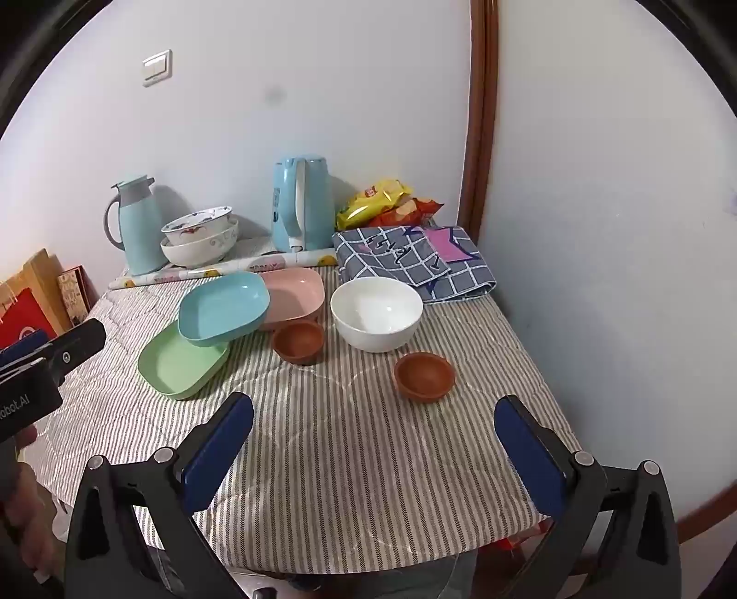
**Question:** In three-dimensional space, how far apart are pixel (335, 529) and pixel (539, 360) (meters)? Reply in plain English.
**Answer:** The distance from pixel (335, 529) to pixel (539, 360) is 0.505 meters.

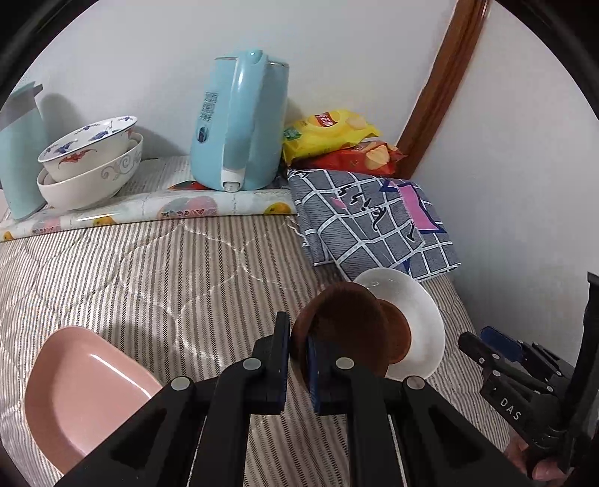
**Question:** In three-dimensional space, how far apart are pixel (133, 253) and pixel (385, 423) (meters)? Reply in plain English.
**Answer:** The distance from pixel (133, 253) to pixel (385, 423) is 0.290 meters.

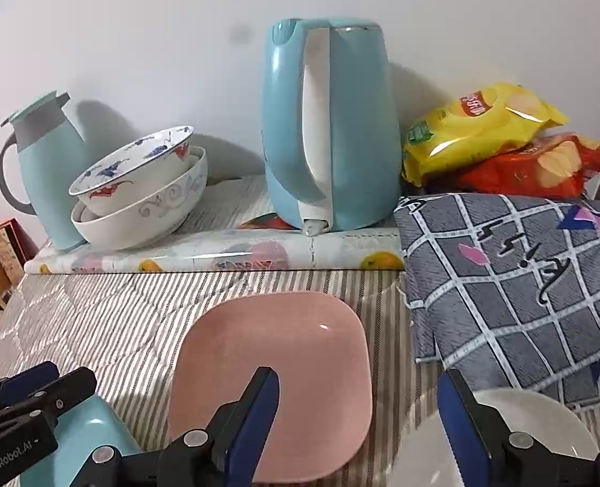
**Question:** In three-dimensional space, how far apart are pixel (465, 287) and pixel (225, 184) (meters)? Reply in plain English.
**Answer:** The distance from pixel (465, 287) to pixel (225, 184) is 0.370 meters.

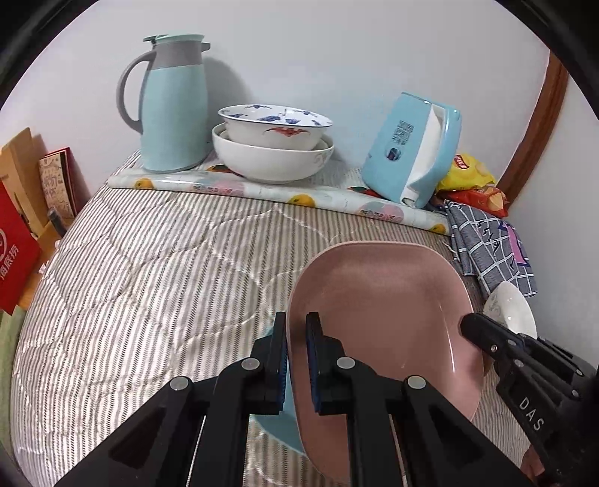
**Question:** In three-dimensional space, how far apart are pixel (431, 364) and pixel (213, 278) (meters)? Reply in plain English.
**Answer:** The distance from pixel (431, 364) to pixel (213, 278) is 0.219 meters.

